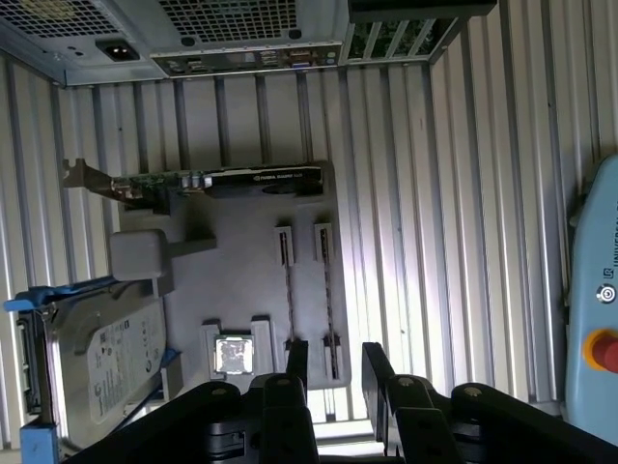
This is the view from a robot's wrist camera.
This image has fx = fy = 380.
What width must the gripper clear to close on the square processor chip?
1.4 inches

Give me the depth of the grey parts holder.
14.1 inches

